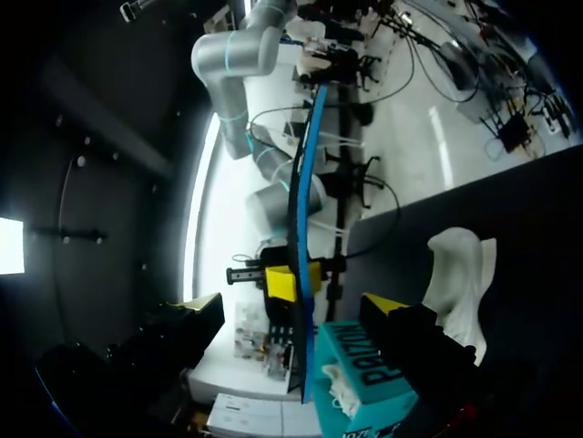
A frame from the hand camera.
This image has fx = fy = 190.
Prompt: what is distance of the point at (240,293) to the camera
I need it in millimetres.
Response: 2977

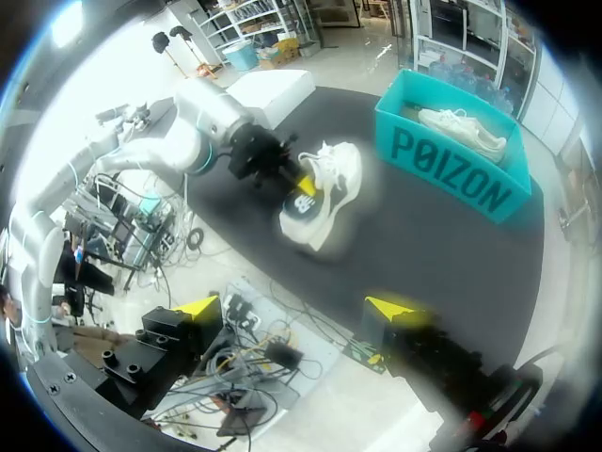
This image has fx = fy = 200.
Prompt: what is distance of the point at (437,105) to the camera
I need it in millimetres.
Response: 414

